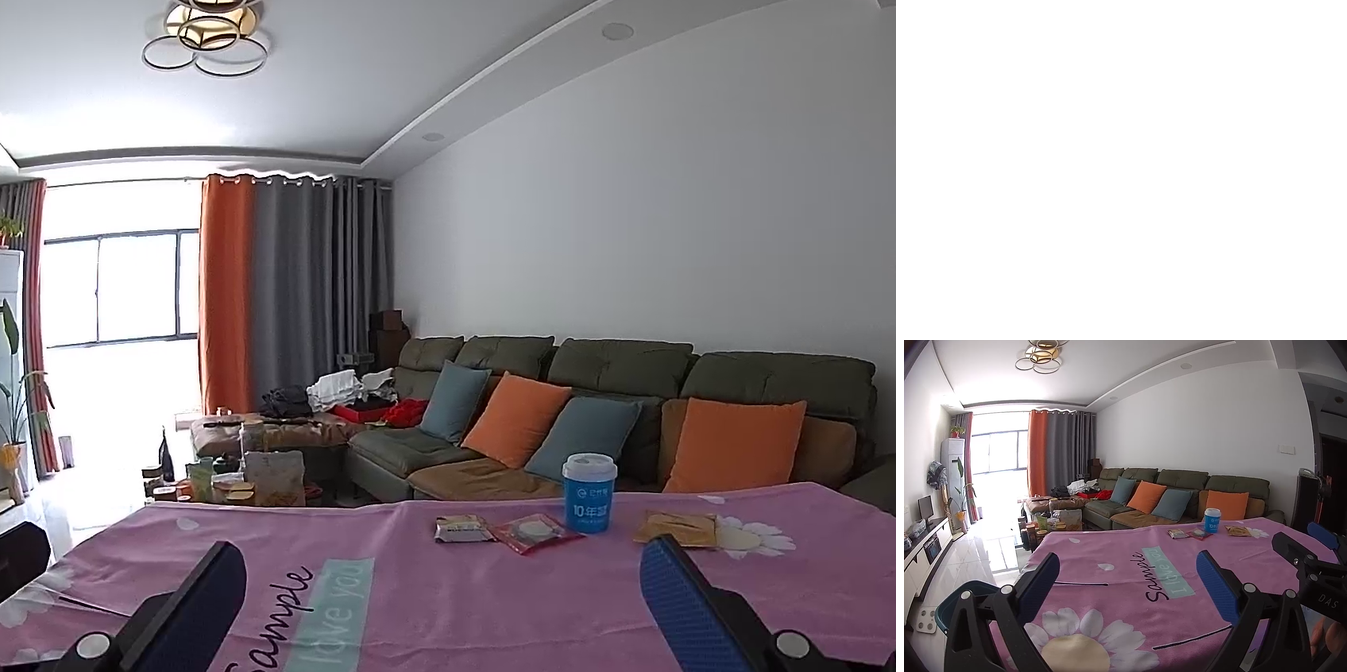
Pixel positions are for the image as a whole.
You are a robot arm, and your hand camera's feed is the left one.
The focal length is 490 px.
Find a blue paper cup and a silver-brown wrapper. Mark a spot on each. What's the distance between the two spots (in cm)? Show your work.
Blue paper cup: at (589, 492), depth ~ 48.8 cm
Silver-brown wrapper: at (462, 529), depth ~ 48.3 cm
Offset across the image ~ 13.7 cm
Depth offset = 48.8 - 48.3 = 0.5 cm
Total distance = sqrt(offset across the image**2 + depth offset**2) = sqrt(13.7**2 + 0.5**2) = 13.7 cm
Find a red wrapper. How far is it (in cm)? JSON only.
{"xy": [534, 532], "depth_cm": 49.0}
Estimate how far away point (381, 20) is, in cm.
174.4
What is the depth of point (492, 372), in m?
2.470
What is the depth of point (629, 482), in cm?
160.9
